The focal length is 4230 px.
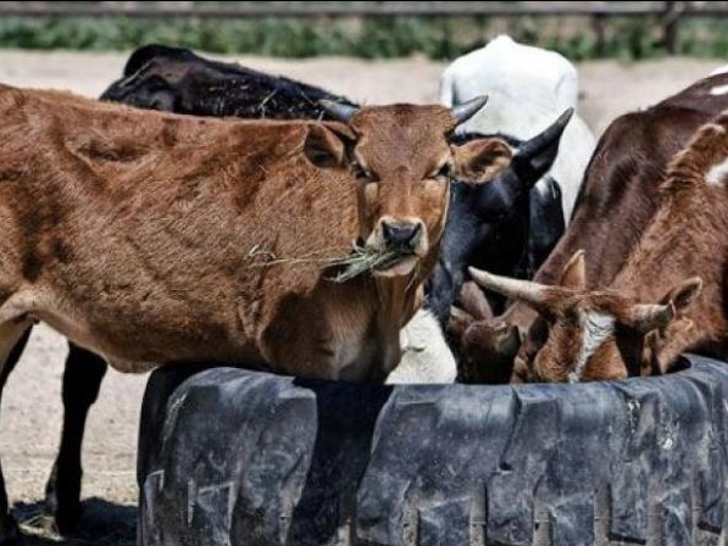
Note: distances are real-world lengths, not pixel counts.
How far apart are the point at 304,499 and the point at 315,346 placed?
187 cm

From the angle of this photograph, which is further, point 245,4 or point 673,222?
point 245,4

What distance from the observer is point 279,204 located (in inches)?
533

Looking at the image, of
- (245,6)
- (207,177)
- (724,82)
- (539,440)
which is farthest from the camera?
(245,6)

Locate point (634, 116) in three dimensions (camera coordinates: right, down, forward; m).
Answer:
(1.01, -0.59, 15.84)

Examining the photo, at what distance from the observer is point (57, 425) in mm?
20112

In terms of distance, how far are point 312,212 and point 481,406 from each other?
222 cm

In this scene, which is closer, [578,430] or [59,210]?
[578,430]

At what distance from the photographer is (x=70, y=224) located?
13697mm

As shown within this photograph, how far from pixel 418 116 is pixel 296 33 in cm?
2839

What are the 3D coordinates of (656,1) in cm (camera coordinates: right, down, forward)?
(277, -257, 4003)

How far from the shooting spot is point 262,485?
11.6 m

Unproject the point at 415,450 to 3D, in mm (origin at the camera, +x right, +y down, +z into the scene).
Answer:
(137, 475, 11344)

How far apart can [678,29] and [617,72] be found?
2570 mm

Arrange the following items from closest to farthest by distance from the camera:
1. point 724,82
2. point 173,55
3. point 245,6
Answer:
1. point 724,82
2. point 173,55
3. point 245,6

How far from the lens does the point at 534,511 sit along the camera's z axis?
1128 cm

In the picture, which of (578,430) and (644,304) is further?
(644,304)

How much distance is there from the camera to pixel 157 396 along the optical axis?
12650mm

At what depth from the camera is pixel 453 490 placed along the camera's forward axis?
11265 mm

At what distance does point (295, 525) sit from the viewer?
37.6 ft

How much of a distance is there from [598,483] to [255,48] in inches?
1139

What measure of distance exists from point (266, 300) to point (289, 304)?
115mm

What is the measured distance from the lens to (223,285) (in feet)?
44.6
